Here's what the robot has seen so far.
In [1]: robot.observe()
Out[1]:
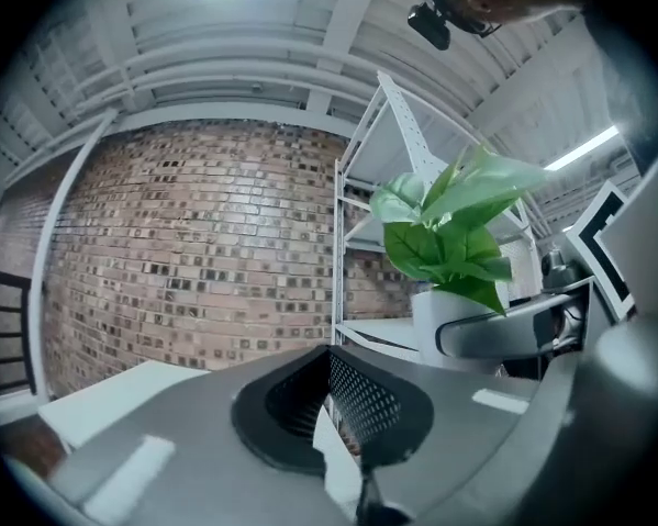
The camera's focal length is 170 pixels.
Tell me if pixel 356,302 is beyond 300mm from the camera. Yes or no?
yes
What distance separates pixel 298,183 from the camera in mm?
911mm
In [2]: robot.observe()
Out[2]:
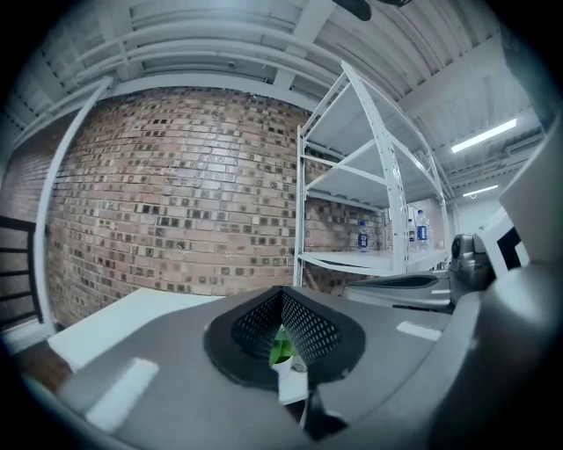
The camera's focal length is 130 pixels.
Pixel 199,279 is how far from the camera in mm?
623mm
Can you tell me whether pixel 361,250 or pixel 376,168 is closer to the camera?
pixel 376,168
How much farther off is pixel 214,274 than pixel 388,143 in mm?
362mm
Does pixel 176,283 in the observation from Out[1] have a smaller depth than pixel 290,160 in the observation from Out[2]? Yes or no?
yes
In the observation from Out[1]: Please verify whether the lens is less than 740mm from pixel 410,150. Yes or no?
yes
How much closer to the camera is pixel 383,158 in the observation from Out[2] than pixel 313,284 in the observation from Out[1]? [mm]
505mm
